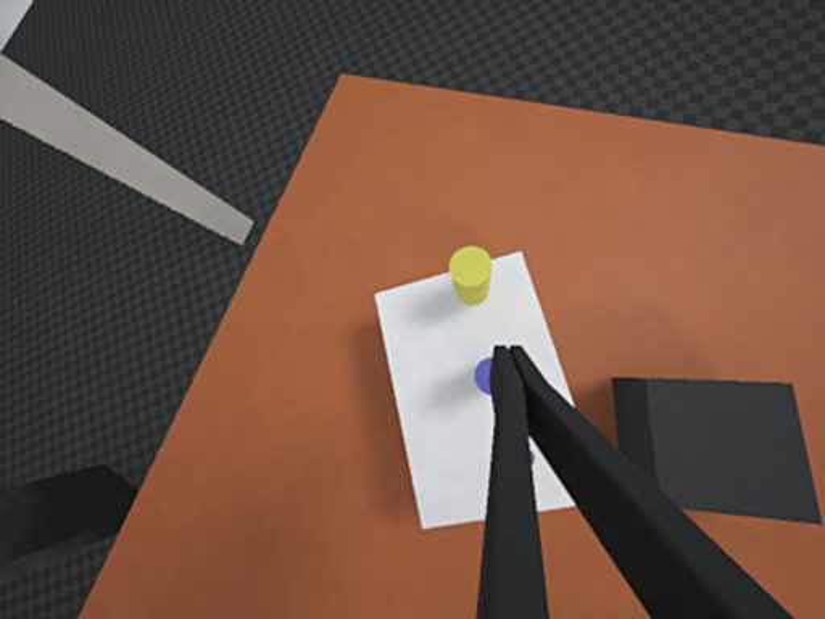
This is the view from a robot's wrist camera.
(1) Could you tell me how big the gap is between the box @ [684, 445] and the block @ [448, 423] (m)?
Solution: 0.031
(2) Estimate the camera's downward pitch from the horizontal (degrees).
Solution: 73
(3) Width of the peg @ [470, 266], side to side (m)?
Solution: 0.023
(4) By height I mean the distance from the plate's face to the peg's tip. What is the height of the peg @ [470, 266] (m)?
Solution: 0.050
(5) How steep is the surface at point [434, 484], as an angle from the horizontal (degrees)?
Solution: 0
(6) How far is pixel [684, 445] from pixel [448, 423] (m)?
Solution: 0.138
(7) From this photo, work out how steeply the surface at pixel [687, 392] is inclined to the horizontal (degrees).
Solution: 0
